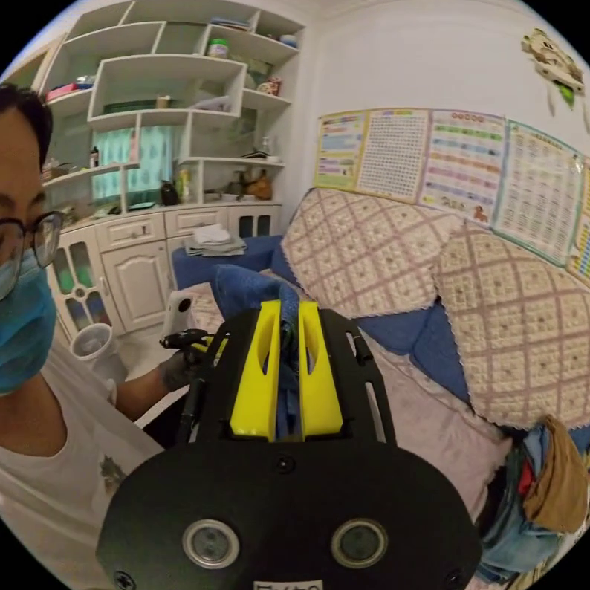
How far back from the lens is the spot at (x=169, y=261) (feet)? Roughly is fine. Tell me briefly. 5 ft.
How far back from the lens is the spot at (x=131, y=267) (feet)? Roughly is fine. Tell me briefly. 4 ft.
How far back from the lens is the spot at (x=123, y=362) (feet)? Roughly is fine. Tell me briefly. 4 ft.
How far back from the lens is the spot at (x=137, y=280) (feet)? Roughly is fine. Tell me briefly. 4 ft.
